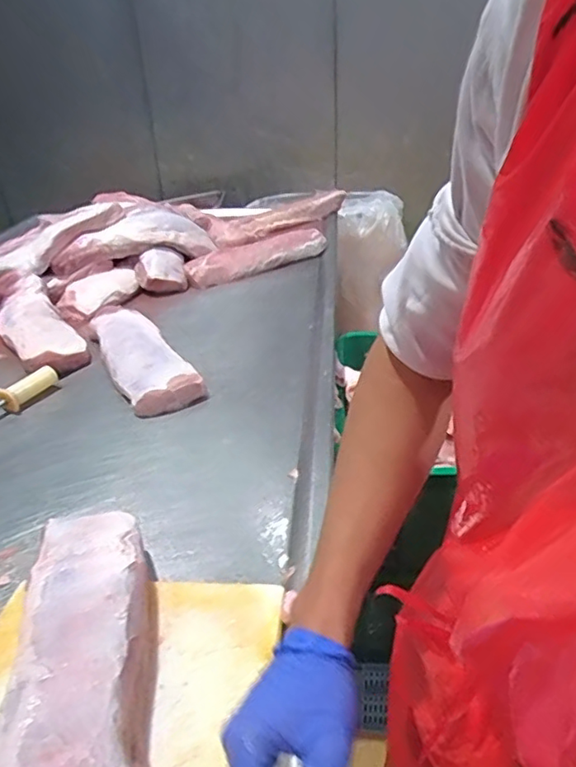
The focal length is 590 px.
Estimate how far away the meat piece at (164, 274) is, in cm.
154.7
